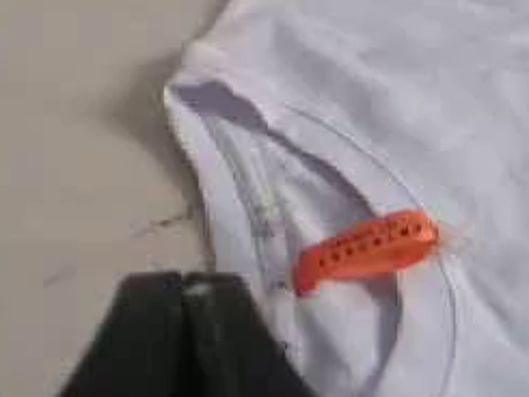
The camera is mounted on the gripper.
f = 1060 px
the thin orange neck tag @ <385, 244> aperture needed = 0.017 m.
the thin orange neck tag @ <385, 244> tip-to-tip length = 0.049 m.
